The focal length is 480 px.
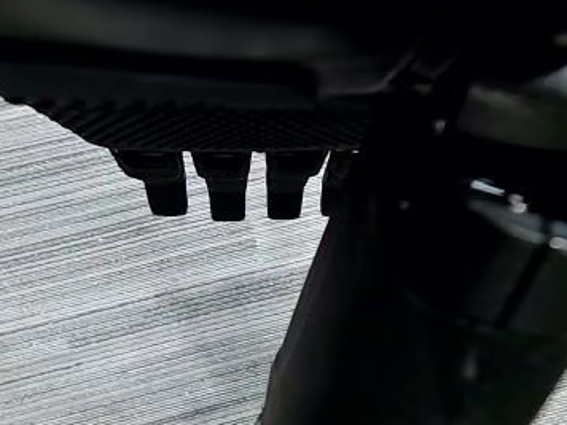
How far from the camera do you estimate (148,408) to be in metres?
0.59

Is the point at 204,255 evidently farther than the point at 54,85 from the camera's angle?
Yes

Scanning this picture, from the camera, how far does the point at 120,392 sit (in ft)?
1.97

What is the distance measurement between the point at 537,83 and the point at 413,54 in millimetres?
13

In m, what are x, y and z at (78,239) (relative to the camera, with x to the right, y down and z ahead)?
(-0.290, 0.040, 0.677)

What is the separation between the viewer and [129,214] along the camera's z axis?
0.69m

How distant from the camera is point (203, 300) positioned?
650 mm

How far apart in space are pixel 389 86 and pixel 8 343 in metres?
0.71

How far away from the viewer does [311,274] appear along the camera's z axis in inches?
2.85

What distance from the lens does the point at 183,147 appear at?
0.09 meters

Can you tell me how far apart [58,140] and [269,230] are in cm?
34.7

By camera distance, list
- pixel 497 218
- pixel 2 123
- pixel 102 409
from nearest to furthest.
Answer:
pixel 497 218 → pixel 102 409 → pixel 2 123

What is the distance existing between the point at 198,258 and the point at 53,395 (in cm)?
26.3

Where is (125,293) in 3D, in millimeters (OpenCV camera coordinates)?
(-218, 113, 650)

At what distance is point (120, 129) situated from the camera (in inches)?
3.05

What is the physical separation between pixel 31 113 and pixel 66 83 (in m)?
0.79

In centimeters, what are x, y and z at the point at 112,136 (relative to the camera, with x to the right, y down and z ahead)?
(-2.8, -1.2, 8.2)

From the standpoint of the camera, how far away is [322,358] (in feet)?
0.20

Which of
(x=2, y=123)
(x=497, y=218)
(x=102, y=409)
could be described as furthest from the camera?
(x=2, y=123)

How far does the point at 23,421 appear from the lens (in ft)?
1.92

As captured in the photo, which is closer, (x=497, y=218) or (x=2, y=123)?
(x=497, y=218)

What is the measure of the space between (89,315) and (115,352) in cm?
6.3

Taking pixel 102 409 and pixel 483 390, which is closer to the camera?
pixel 483 390
